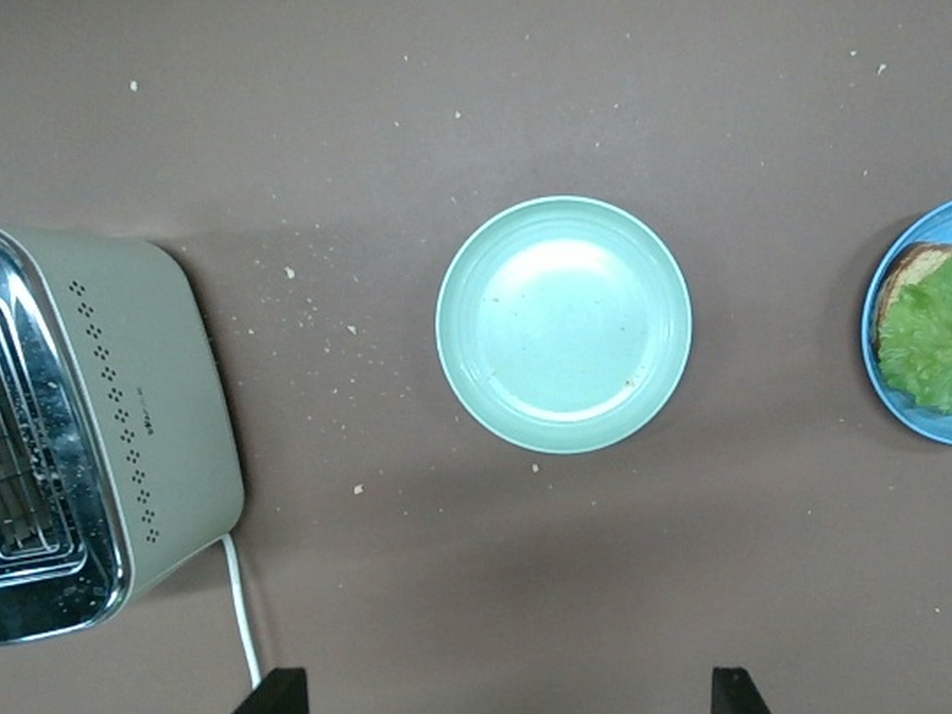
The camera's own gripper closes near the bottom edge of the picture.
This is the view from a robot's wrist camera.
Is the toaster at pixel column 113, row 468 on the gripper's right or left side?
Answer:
left
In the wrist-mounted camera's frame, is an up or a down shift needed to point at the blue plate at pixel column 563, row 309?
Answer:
up
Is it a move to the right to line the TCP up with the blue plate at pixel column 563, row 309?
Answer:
yep
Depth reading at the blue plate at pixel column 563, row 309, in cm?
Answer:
54.3
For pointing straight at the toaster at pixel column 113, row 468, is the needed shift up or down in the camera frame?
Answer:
up
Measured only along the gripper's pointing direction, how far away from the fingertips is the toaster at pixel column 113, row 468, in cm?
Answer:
23.8
